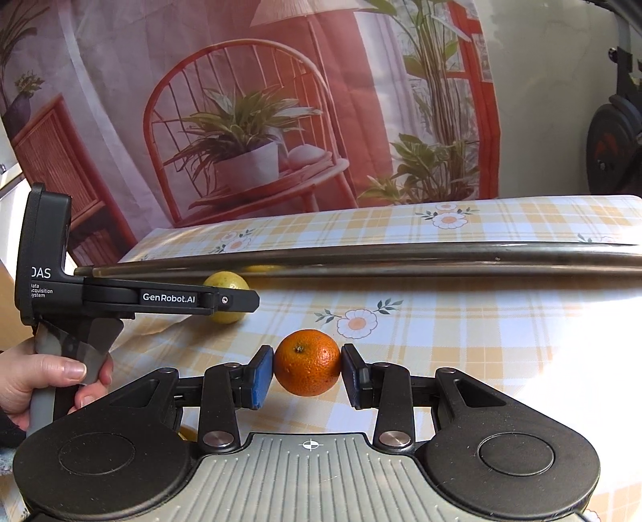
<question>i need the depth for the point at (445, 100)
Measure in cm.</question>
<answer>60.0 centimeters</answer>
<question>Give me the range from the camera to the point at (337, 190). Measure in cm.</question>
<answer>68.7 centimeters</answer>
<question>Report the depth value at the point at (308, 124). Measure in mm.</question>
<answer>588 millimeters</answer>
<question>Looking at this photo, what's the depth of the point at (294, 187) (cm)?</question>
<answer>65.4 centimeters</answer>
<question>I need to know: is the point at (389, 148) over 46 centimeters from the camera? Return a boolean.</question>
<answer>true</answer>
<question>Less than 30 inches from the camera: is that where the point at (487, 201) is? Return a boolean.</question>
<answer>true</answer>
